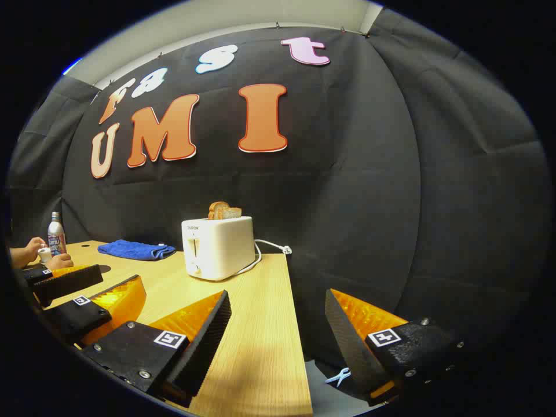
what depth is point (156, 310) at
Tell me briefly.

I'd estimate 23.9cm.

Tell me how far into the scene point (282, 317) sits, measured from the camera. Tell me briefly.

It's about 26.1cm away.

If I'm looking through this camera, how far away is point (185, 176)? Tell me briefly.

61.0cm from the camera.

